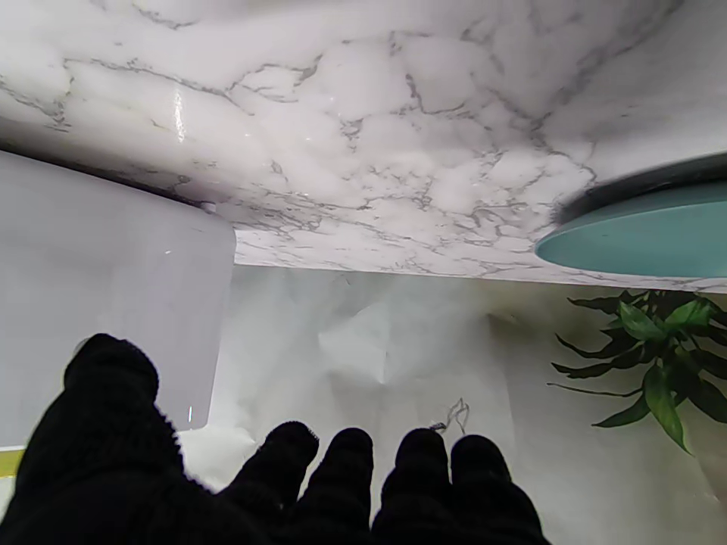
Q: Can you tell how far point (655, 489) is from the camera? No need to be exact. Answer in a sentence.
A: Point (655, 489) has a depth from the camera of 67 cm.
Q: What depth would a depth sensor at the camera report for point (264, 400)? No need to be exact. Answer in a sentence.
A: The distance between the lens and point (264, 400) is 87 cm.
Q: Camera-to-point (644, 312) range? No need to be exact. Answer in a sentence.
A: Point (644, 312) has a depth from the camera of 77 cm.
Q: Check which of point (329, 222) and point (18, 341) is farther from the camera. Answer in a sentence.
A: Given point (329, 222) and point (18, 341), the farther one from the lens is point (329, 222).
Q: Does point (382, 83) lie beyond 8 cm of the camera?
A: Yes.
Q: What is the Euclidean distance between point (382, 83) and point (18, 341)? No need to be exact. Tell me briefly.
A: Straight-line distance, point (382, 83) to point (18, 341): 22 cm.
